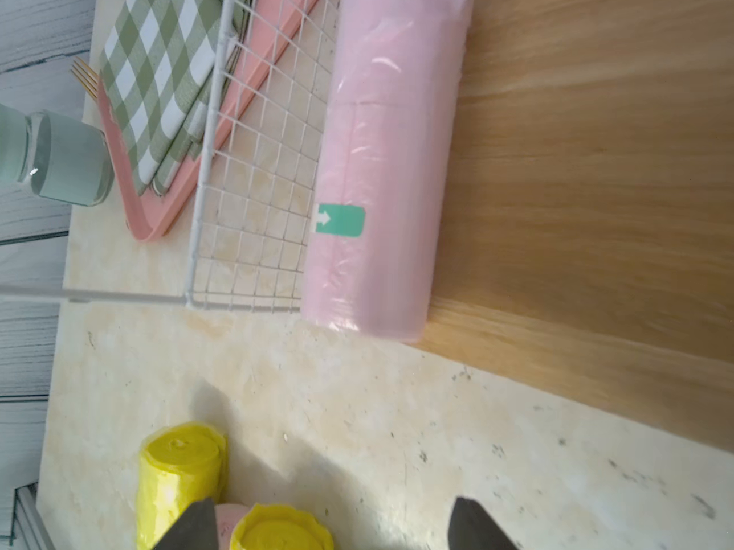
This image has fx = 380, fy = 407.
how far to strafe and how far to raise or lower to aim at the smooth light-brown wooden board at (664, 271)
Answer:
Right: 9.9 cm, up: 4.1 cm.
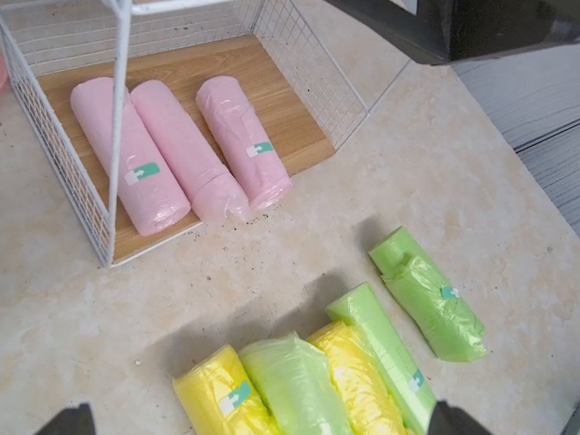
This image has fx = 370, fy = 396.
how far to strafe and how far to raise or lower to aim at the yellow roll at (232, 422)
Answer:
Left: 1.3 cm, down: 15.2 cm.
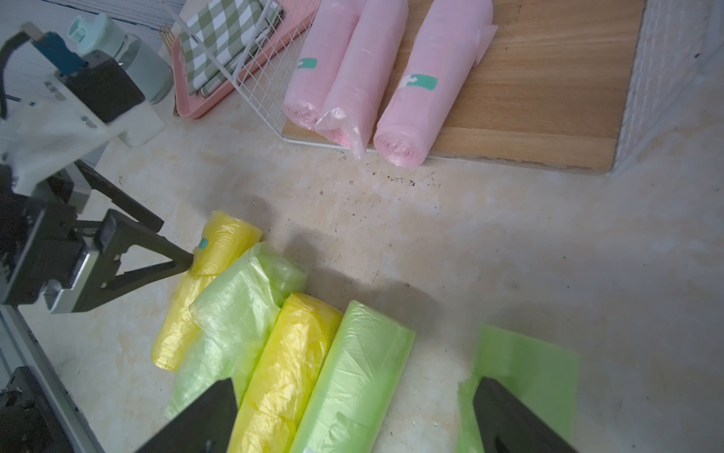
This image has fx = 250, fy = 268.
how far to strafe and how far to raise or lower to aim at the pale pink cylindrical roll at (456, 32)
Answer:
Right: 7.1 cm, up: 13.2 cm.
